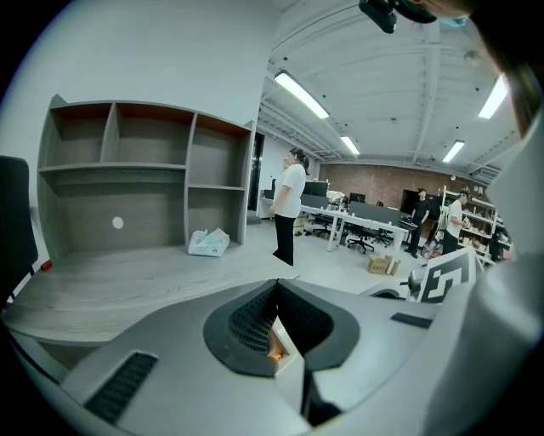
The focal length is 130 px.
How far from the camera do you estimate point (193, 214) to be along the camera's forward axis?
1.813ft

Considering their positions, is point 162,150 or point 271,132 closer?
point 162,150

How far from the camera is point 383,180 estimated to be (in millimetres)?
3712

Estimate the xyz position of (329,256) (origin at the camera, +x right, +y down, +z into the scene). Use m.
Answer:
(0.999, 0.721, 2.139)

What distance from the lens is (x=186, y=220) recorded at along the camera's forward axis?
1.436 ft

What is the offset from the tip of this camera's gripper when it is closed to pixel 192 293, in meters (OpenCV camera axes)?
(-0.223, 0.150, 0.167)

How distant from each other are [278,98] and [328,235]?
3477 mm

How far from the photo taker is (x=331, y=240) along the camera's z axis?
90.92 inches

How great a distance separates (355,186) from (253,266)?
17.568 ft

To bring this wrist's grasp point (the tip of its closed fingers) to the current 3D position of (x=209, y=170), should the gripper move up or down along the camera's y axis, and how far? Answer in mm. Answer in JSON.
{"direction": "up", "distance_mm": 273}

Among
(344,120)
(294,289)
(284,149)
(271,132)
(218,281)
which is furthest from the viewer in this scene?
(284,149)

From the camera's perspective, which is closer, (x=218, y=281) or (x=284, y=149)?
(x=218, y=281)

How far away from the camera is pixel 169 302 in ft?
0.74

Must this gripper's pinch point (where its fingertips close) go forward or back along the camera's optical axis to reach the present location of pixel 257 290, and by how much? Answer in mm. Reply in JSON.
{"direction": "back", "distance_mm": 23}

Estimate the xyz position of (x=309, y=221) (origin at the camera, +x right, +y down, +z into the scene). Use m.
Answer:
(1.376, 0.201, 4.764)

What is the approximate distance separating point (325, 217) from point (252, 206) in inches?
87.91

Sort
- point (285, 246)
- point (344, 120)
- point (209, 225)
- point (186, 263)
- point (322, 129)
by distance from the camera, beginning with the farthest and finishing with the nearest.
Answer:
point (322, 129) > point (344, 120) > point (285, 246) > point (209, 225) > point (186, 263)

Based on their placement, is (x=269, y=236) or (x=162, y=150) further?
(x=269, y=236)

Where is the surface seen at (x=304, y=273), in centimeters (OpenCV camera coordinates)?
(41.6, 76.5, 160.6)

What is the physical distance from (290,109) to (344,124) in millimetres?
1431

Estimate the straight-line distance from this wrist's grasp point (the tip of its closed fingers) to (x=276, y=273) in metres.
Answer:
0.35

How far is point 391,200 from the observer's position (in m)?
3.59

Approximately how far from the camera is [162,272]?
318 mm

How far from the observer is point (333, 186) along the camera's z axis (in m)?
5.14

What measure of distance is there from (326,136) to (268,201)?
2.71m

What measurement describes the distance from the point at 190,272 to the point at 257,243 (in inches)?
82.37

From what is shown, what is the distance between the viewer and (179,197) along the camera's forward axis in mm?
497
